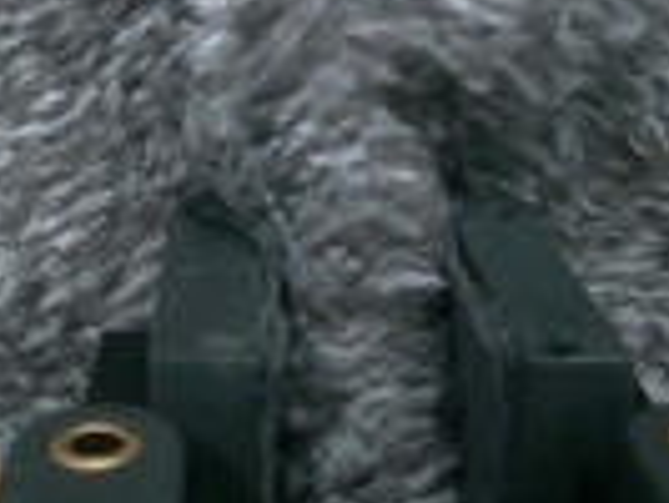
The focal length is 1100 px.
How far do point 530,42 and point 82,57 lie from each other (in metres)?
0.042

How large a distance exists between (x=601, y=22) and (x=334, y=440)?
0.140 feet

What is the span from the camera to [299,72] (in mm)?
93

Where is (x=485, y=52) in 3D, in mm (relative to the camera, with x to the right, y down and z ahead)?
(13, -17, 94)

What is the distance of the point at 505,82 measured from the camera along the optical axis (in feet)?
0.314

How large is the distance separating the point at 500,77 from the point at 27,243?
0.151 feet

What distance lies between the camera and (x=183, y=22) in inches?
3.81

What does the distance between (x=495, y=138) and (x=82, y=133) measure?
0.038 metres

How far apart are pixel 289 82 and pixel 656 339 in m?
0.039

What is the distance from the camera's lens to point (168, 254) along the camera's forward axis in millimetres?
90

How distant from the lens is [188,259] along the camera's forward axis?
0.089 metres

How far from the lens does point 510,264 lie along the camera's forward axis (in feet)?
0.291

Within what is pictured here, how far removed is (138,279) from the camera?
0.321ft

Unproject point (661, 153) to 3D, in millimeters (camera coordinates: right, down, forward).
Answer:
(30, -9, 102)

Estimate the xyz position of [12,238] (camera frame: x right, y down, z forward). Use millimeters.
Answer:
(-31, -1, 102)

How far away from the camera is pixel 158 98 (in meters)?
0.099

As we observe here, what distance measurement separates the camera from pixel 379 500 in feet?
0.285
